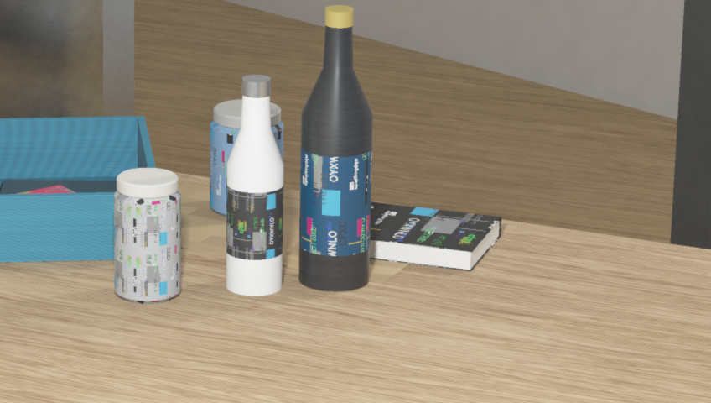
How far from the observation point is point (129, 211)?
3013 millimetres

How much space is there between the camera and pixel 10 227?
3148mm

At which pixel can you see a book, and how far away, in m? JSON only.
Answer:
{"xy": [431, 236], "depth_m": 3.202}

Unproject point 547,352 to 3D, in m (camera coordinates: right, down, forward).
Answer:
(0.195, 0.153, 2.938)

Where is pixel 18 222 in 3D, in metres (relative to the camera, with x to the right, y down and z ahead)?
(-0.366, 0.023, 3.147)

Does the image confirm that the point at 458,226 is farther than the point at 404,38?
No

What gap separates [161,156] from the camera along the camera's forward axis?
6449mm

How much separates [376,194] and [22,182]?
2.863m

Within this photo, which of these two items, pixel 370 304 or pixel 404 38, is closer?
pixel 370 304

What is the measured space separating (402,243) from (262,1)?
4.576 m

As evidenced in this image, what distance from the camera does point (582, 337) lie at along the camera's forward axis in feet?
9.773

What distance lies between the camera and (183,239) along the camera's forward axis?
127.72 inches

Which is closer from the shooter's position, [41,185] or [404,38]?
[41,185]

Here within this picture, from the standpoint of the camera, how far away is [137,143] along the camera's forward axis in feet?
11.272

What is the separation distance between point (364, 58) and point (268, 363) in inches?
174.02

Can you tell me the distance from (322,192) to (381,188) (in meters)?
3.203

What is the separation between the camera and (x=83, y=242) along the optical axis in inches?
124.55

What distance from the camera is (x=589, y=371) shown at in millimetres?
2889
